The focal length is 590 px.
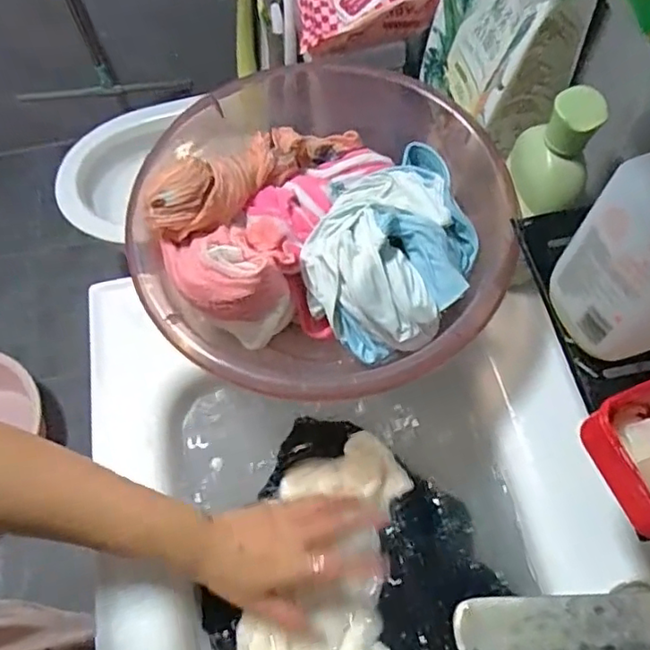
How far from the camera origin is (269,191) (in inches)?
22.12

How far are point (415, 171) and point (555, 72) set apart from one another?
17.1cm

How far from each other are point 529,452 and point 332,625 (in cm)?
24.4

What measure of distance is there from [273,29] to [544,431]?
66.0 centimetres

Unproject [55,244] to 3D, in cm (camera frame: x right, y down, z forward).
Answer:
(-72.3, -21.5, 158.0)

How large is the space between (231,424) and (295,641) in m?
0.21

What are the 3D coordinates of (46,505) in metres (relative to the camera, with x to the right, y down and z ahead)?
(-0.194, 0.126, 0.410)

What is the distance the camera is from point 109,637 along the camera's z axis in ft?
1.55

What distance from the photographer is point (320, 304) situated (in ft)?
1.77

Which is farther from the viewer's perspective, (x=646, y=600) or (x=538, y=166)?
(x=538, y=166)

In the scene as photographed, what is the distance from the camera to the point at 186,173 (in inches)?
19.62

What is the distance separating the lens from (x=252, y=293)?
495 millimetres

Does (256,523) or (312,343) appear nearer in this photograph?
(256,523)

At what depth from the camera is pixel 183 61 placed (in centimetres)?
154.3

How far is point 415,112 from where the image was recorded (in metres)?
0.64

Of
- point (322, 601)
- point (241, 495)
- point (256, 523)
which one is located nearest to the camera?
point (256, 523)

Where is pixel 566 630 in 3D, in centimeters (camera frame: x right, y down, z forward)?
(14.7, 18.6, 35.8)

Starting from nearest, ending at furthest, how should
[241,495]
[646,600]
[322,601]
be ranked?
[646,600] < [322,601] < [241,495]

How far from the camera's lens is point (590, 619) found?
35.9cm

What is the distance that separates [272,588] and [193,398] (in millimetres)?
217

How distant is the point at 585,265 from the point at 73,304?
5.109ft

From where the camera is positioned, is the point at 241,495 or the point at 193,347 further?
the point at 241,495

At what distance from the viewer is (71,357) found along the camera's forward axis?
171.4cm
